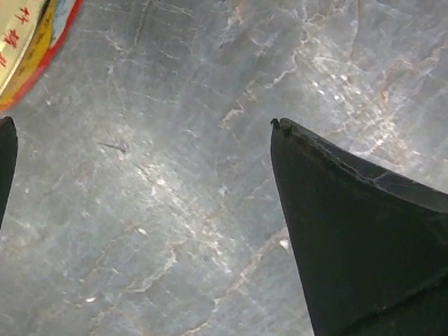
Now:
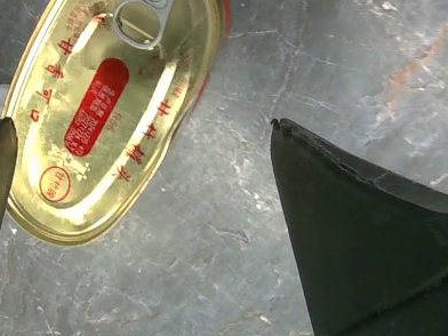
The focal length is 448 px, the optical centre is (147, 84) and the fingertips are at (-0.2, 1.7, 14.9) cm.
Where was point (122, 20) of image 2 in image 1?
out of view
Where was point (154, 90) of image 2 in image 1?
out of view
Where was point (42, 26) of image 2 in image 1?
out of view
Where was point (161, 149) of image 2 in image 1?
[34, 32]
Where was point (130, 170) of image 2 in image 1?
[7, 55]
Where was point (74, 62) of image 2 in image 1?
out of view
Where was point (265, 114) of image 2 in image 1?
[136, 23]
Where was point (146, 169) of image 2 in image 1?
[21, 54]
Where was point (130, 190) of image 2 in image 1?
[6, 74]
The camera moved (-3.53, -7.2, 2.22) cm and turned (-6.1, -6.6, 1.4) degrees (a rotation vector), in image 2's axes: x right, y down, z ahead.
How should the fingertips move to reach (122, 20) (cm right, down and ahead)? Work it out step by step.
Match in image 1: out of view, so can't triangulate
Estimated depth ≈ 17.4 cm
Right of the camera = (x − centre x) × depth / focal length = (122 − 147) × 17.4 / 448 = -1.0 cm
Down from the camera = (y − centre y) × depth / focal length = (20 − 84) × 17.4 / 448 = -2.5 cm
From the fingertips = (right, down, depth) − fingertips = (-1.0, -2.5, 17.4) − (-0.2, 1.7, 14.9) = (-0.8, -4.2, 2.5) cm
Between the fingers? no
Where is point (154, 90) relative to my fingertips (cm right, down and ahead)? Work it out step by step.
Match in image 1: out of view, so can't triangulate
Estimated depth ≈ 17.9 cm
Right of the camera = (x − centre x) × depth / focal length = (154 − 147) × 17.9 / 448 = 0.3 cm
Down from the camera = (y − centre y) × depth / focal length = (90 − 84) × 17.9 / 448 = 0.2 cm
From the fingertips = (right, down, depth) − fingertips = (0.3, 0.2, 17.9) − (-0.2, 1.7, 14.9) = (0.5, -1.5, 3.0) cm
Between the fingers? no
